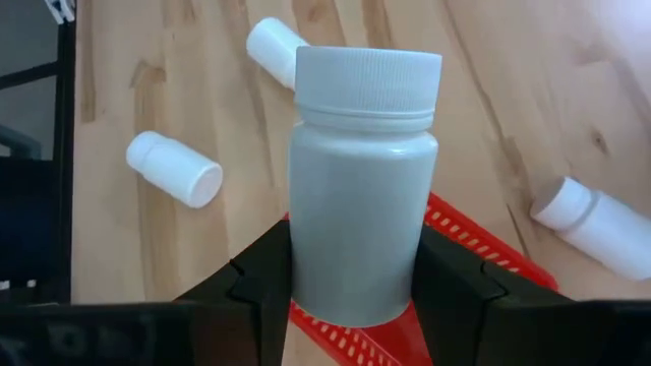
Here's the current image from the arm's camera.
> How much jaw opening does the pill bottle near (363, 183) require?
Approx. 3.5 centimetres
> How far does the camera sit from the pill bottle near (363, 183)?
Approx. 7.4 centimetres
